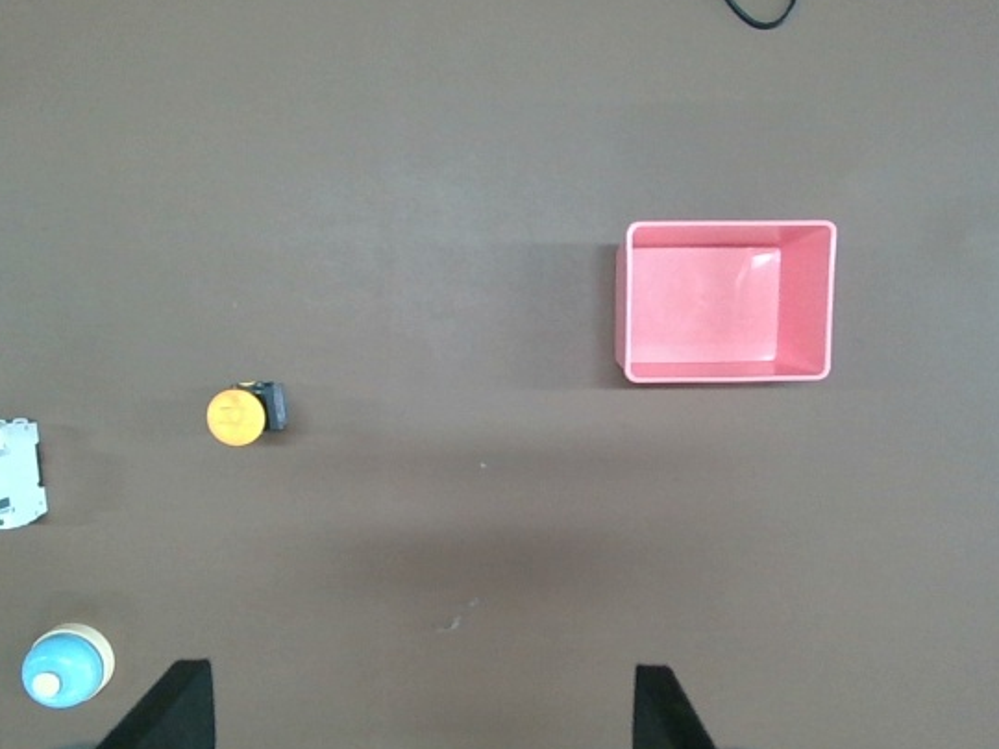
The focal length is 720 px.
[request] To place the pink-red box at column 722, row 300 at the yellow button, would a person move it down or up in the picture?
[reply] down
[request] Which way, left or right, should the yellow button be dragged across the image to reach the pink-red box at column 722, row 300?
[reply] right
[request] Does the yellow button come in wider than 7 cm? Write 1 for yes and 0 for no.
[reply] 0
